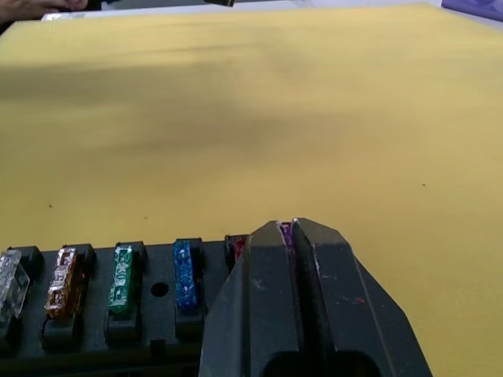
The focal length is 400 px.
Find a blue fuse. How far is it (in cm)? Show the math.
Position in the image: (184, 280)
Edge pixels: (183, 240), (187, 312)
Apparent size = √((187 - 183)² + (312 - 240)²) = 72 px
True size ≈ 2.1 cm
Distance = focal length · true size / apparent size = 400 · 2.1 / 72 = 11.7 cm
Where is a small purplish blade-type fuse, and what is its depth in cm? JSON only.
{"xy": [4, 298], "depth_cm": 10.4}
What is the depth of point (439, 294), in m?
0.13
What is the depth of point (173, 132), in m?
0.22
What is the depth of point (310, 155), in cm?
20.2
